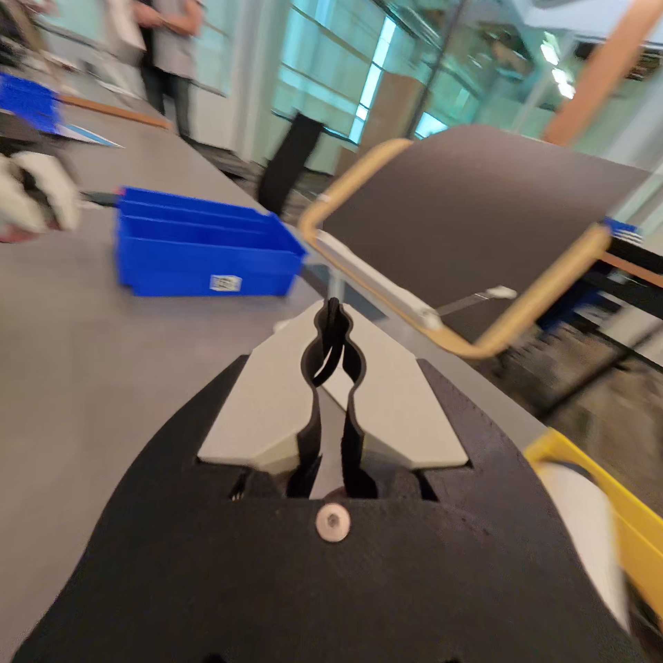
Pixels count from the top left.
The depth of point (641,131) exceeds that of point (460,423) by 248.7 cm.
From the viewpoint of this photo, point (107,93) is 160.4 cm away.
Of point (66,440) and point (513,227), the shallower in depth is point (66,440).
